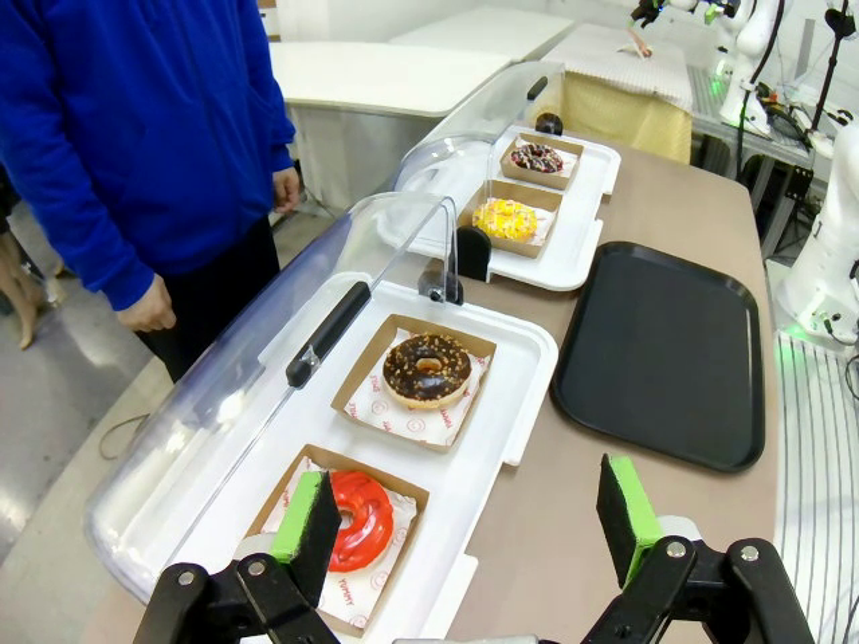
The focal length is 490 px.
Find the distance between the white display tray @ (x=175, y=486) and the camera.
42.3 cm
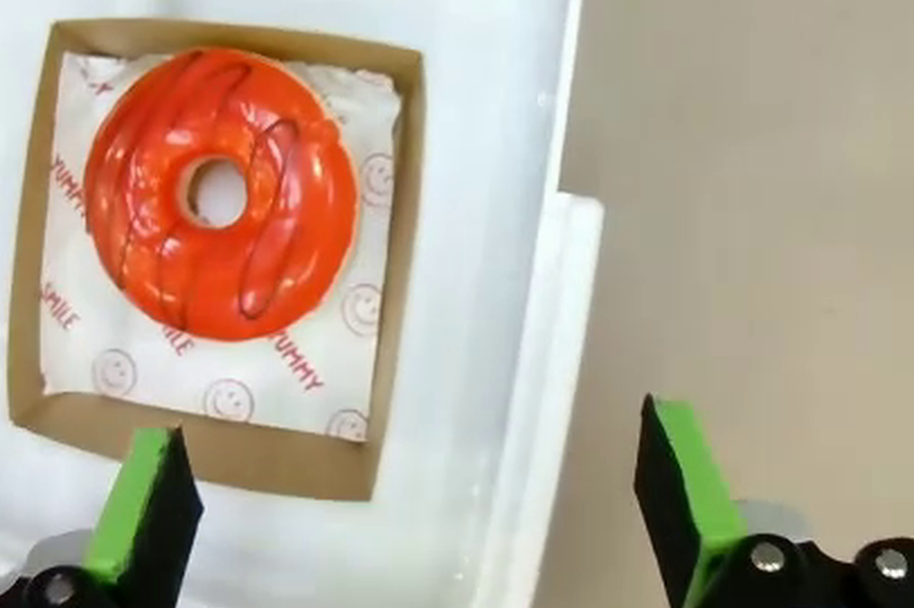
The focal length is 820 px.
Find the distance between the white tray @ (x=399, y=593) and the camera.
26.2 cm
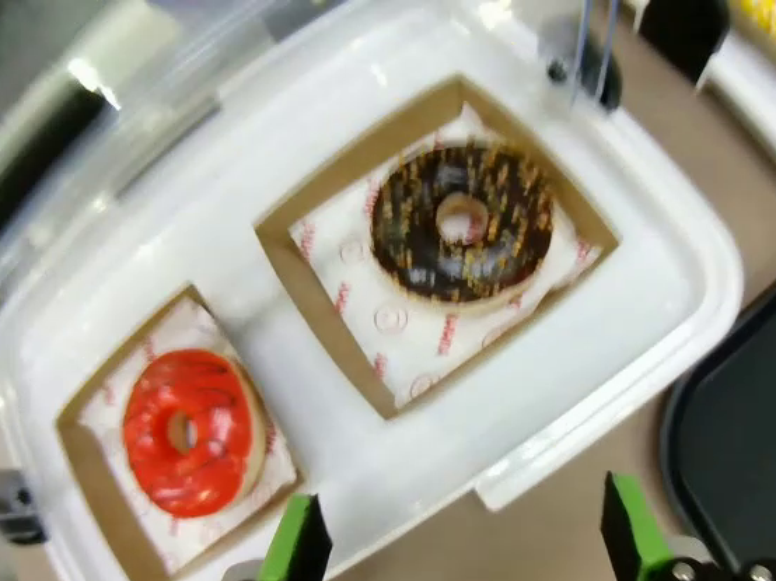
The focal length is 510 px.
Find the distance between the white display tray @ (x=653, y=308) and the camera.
24.4 cm
